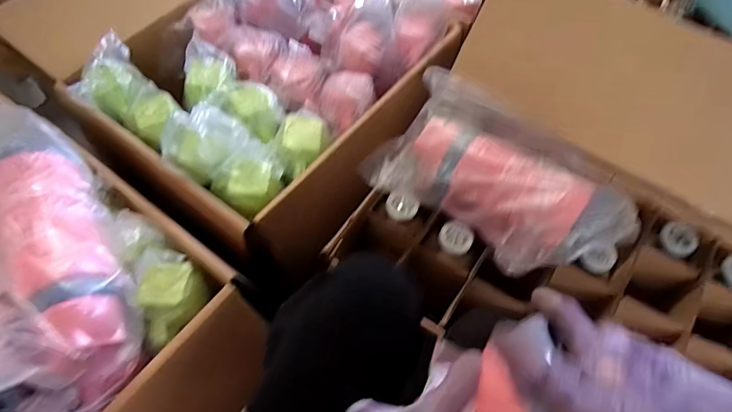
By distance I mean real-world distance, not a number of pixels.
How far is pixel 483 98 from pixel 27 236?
0.651 metres

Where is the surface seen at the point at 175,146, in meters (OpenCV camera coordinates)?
(-0.291, -0.091, 0.675)

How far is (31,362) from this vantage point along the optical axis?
16.92 inches

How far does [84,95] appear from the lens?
0.738 metres

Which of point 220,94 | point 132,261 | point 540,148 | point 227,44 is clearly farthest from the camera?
point 227,44

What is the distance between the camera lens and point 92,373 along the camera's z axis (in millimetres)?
511

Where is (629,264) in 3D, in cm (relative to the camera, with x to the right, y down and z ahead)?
(42.6, 9.5, 71.7)

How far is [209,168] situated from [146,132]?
150 mm

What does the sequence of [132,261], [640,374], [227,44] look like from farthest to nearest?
1. [227,44]
2. [132,261]
3. [640,374]

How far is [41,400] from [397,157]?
0.583 m

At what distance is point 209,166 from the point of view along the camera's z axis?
0.697m

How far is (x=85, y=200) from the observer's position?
1.888 feet

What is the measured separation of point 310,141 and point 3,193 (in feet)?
1.340

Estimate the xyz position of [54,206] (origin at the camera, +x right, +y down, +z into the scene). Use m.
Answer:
(-0.376, 0.001, 0.530)

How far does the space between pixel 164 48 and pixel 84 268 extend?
22.73 inches

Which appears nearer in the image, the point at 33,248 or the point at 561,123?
the point at 33,248

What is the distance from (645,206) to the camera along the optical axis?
78.4cm

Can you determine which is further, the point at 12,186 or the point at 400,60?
the point at 400,60

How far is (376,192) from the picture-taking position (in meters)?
0.781

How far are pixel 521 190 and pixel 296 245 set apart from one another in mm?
356

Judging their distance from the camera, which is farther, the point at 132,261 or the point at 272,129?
the point at 272,129

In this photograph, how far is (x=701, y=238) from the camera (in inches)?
28.81

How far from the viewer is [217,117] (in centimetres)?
68.5
